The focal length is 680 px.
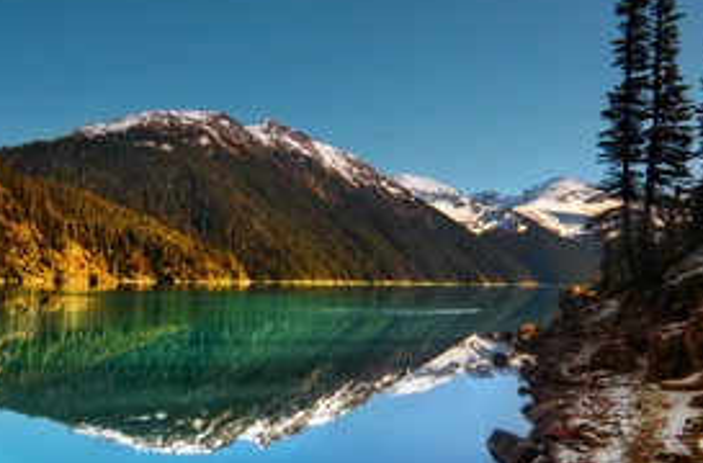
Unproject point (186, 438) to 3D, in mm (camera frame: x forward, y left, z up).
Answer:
(27548, 6487, -8448)

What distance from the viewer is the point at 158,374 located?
4452cm

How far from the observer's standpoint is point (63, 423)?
30696 millimetres

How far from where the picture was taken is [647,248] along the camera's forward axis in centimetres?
4039

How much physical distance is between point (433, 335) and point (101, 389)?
145ft

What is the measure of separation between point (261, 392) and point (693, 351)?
23050mm

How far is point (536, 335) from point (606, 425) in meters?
38.8

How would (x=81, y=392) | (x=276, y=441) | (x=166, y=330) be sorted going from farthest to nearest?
(x=166, y=330) → (x=81, y=392) → (x=276, y=441)

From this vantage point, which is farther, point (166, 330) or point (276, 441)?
point (166, 330)

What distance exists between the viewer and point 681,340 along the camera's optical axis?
25542 millimetres

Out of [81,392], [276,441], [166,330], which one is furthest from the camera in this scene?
[166,330]

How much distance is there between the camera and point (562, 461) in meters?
17.6

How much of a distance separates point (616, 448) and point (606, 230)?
30.6 metres

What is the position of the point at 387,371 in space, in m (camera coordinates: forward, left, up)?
(47.63, -2.76, -10.11)

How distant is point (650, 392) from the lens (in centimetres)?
2407

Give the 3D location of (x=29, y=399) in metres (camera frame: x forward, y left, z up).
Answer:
(35.90, 16.11, -8.77)

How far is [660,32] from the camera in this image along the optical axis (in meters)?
43.4

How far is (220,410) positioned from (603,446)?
65.9 ft

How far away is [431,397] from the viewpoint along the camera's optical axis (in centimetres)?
3727

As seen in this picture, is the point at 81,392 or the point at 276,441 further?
the point at 81,392

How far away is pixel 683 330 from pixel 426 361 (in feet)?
97.2

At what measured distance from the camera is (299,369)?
156ft
